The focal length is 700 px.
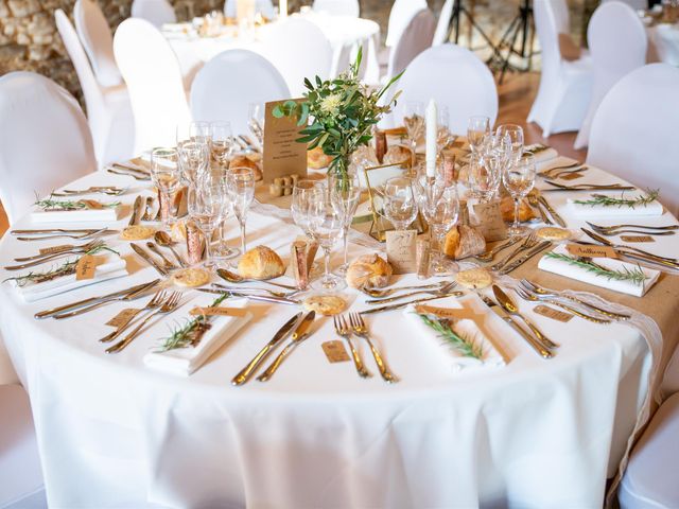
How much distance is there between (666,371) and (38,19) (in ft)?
18.7

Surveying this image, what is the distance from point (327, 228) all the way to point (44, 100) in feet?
5.16

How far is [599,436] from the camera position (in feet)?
4.45

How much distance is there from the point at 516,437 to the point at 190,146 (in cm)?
129

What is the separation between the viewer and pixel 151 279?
5.28 feet

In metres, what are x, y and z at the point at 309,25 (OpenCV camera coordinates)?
(-0.18, -1.37, 4.19)

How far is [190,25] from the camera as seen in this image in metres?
5.11

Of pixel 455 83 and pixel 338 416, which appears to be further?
pixel 455 83

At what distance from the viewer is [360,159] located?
7.32ft

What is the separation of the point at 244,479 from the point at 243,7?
14.6 ft

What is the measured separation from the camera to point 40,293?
1513 mm

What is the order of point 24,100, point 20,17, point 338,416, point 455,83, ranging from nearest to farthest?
point 338,416 → point 24,100 → point 455,83 → point 20,17

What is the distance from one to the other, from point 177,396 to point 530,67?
8.02 meters

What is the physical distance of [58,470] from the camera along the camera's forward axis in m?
1.43

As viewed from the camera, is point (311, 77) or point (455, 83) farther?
point (311, 77)

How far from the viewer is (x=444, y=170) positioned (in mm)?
2188

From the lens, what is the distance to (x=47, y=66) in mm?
5902

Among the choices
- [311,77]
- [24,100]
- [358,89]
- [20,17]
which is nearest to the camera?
[358,89]

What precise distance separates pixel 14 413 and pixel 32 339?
348mm

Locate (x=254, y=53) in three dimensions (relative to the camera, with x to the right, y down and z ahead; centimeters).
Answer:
(-39, -91, 317)

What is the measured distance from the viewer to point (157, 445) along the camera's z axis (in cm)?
127

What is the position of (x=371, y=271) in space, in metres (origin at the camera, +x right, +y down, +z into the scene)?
(0.07, 0.04, 1.53)
